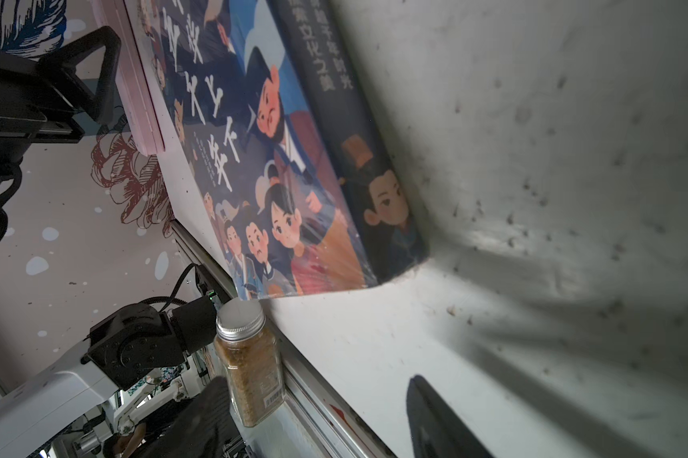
Measured across, the spice bottle comes to 0.050 metres.
The true length of the spice bottle, not its pixel size, is 0.122 metres.
From the lens, the spice bottle is about 0.239 metres away.
